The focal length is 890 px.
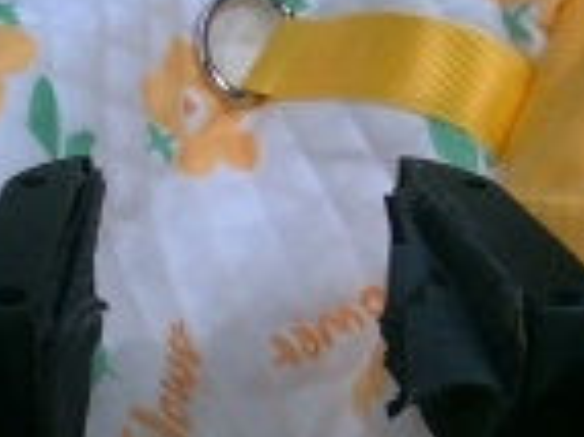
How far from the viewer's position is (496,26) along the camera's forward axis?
162 millimetres

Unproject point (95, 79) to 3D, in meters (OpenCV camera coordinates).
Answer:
(-0.033, -0.023, 0.146)

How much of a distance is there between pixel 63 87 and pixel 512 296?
0.086 metres

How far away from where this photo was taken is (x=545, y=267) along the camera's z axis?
8.2 centimetres

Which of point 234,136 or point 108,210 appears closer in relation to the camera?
point 108,210

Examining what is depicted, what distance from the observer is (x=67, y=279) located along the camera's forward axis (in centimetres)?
8.3

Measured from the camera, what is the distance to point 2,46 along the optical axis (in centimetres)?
13.6

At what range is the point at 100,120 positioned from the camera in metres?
0.143

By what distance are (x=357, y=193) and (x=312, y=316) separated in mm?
23

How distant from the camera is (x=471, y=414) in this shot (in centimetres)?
8.2

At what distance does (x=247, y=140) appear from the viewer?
16.1 centimetres

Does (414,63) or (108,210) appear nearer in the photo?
(108,210)

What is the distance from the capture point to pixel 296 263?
0.459 feet

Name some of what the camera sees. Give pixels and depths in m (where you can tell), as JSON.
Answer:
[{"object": "yellow strap", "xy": [390, 67], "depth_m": 0.157}, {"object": "small metal ring", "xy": [234, 42]}]

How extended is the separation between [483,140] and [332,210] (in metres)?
0.027

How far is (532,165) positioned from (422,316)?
2.09 inches

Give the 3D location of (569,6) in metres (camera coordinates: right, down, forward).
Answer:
(0.048, -0.037, 0.160)
